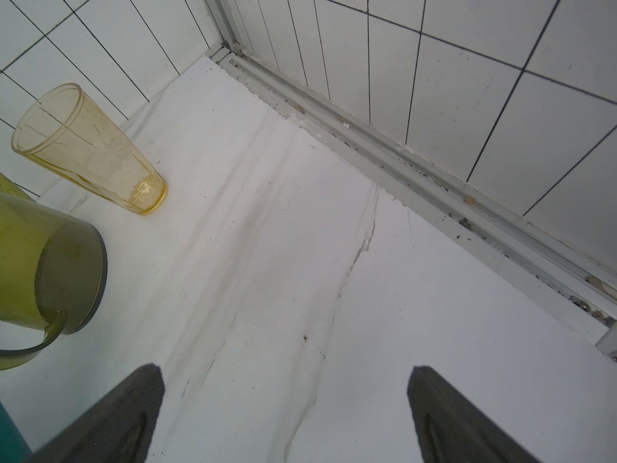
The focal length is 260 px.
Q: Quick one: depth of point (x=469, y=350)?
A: around 207 mm
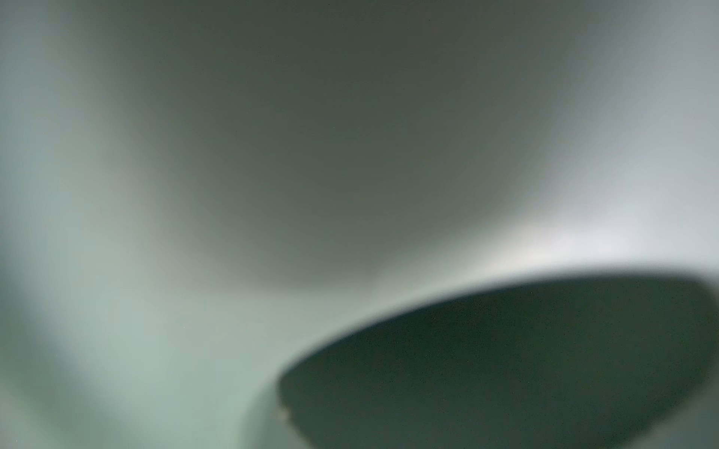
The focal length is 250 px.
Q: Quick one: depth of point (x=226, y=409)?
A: around 74 mm
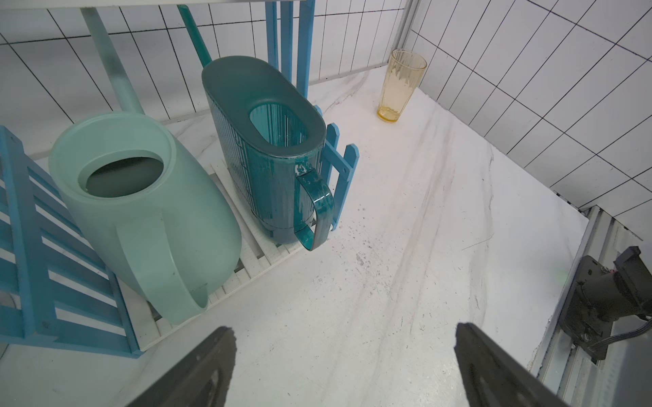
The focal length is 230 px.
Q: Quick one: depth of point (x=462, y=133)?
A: around 635 mm
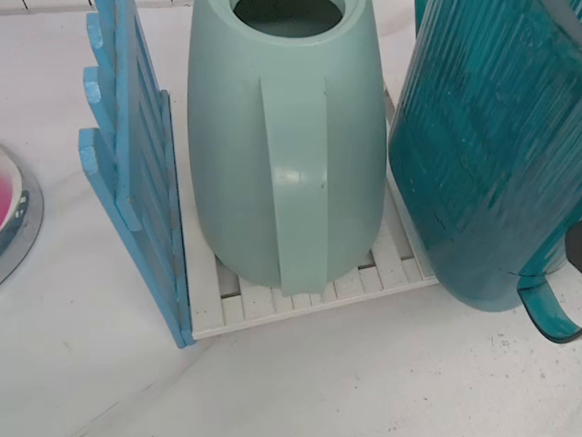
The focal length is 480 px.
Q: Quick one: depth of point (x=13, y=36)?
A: around 489 mm
